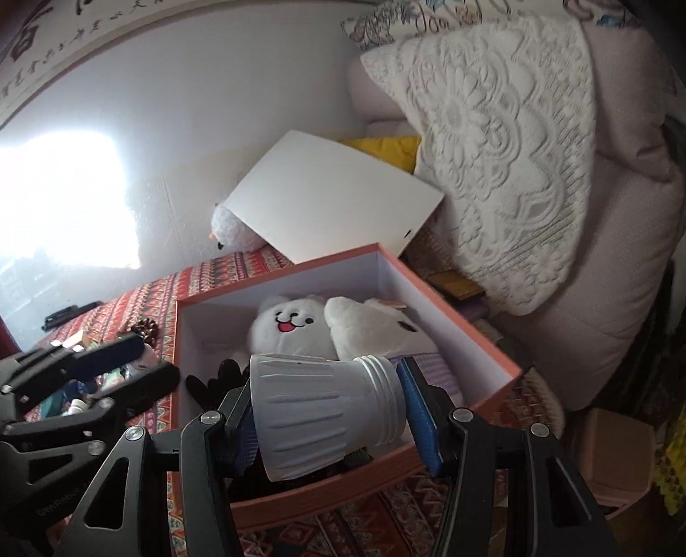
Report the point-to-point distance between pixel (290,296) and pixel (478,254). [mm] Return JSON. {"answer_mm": 352}
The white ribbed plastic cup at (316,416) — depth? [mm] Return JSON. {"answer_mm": 88}
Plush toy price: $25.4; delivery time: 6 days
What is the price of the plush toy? $25.4
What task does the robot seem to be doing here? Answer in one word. Packing
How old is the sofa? The photo can't show how old the sofa is.
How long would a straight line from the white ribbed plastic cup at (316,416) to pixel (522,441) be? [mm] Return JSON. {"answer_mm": 71}
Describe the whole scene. A black gripper holds a white ribbed plastic object over an open box with white plush toys inside. The box sits on a red patterned cloth, with a white panel propped behind it. A sofa draped with a white quilted cover is on the right, and bright light falls on the wall at the left.
